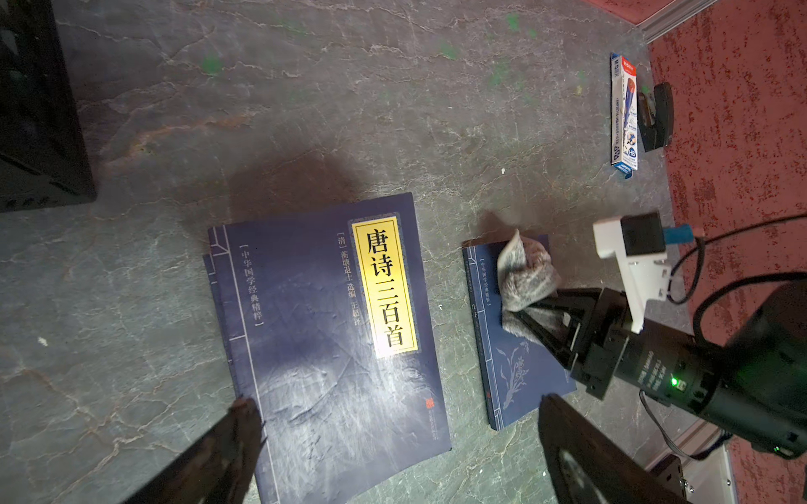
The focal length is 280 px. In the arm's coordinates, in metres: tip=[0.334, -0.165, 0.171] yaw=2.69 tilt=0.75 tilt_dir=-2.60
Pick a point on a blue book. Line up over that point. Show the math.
Blue book: pixel (522, 373)
Where the gripper would land: (328, 352)
Error right in the image ≈ 0.231 m
Error up in the image ≈ -0.049 m
Image right, in the arm's axes = (cos(yaw), sin(yaw)) = (cos(2.69), sin(2.69)) = (-0.900, 0.436)
Image up, in the arm's axes = (-sin(yaw), cos(yaw)) = (-0.436, -0.900)
Move = error right · image right + error up · image up = 0.231 · (-0.900, 0.436) + (-0.049) · (-0.436, -0.900) = (-0.187, 0.145) m
Goal = tip + move = (0.334, -0.165) + (-0.187, 0.145) = (0.147, -0.020) m
Length of the move = √((-0.187)² + 0.145²) = 0.237 m
Already lined up (within 0.02 m)? 0.237 ≥ 0.02, so no
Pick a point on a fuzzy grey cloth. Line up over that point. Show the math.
Fuzzy grey cloth: pixel (528, 279)
Where the gripper would land: (328, 352)
Error right in the image ≈ 0.201 m
Error up in the image ≈ 0.049 m
Image right, in the arm's axes = (cos(yaw), sin(yaw)) = (cos(2.69), sin(2.69)) = (-0.900, 0.436)
Image up, in the arm's axes = (-sin(yaw), cos(yaw)) = (-0.436, -0.900)
Move = error right · image right + error up · image up = 0.201 · (-0.900, 0.436) + 0.049 · (-0.436, -0.900) = (-0.202, 0.044) m
Goal = tip + move = (0.334, -0.165) + (-0.202, 0.044) = (0.132, -0.121) m
Length of the move = √((-0.202)² + 0.044²) = 0.207 m
Already lined up (within 0.02 m)? 0.207 ≥ 0.02, so no
